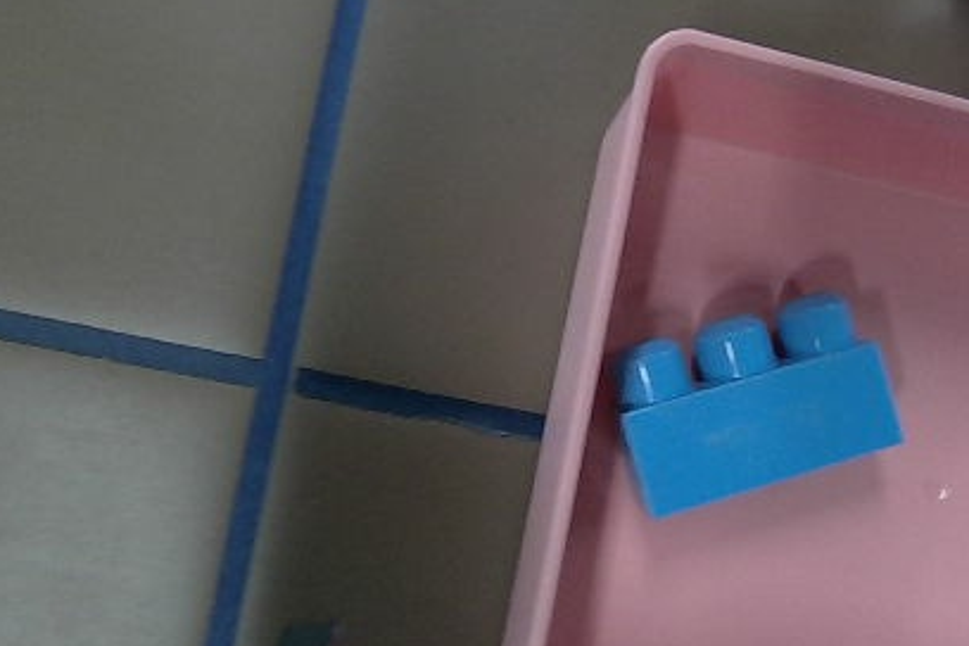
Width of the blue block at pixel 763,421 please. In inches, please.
2 inches
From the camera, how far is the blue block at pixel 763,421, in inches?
15 inches
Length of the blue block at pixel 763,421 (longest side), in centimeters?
9 centimeters
